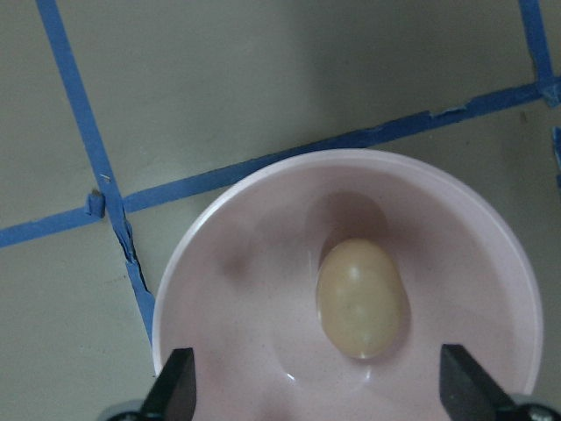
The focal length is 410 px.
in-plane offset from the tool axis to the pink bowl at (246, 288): 3.1 centimetres to the left, then 1.3 centimetres up
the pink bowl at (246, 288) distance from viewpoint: 20.7 centimetres
